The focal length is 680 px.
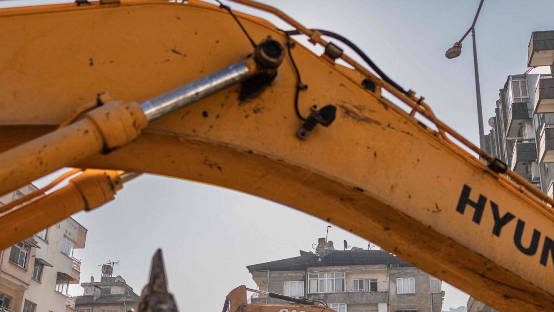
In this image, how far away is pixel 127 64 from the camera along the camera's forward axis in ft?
12.5

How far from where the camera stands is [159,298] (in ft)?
6.85

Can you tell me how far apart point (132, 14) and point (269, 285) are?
178 ft

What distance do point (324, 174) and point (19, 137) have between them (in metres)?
1.65

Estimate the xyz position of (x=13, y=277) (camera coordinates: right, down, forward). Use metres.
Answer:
(-13.24, 6.09, 34.39)

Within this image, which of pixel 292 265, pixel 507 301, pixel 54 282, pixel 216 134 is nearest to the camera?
pixel 216 134

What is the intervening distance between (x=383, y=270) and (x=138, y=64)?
2068 inches

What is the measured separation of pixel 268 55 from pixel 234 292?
29.3 meters

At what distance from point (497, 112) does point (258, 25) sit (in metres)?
45.6

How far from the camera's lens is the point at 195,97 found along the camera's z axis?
140 inches

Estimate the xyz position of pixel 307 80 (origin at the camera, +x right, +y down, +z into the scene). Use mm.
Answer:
(182, -444, 4016)

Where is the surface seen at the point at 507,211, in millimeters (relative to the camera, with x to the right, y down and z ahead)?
(1488, 357, 4310)

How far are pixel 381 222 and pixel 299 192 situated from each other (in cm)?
54

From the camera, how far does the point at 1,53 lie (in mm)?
3737

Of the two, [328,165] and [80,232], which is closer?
[328,165]

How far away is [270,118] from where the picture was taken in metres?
3.81

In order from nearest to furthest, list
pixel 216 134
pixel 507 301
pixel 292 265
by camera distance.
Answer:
pixel 216 134, pixel 507 301, pixel 292 265

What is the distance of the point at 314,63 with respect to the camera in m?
4.09

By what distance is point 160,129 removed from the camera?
3.60 metres

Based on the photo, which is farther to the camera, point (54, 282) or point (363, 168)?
point (54, 282)

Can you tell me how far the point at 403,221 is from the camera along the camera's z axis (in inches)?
158

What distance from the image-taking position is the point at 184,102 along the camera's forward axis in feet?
11.6

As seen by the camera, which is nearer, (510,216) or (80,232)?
(510,216)
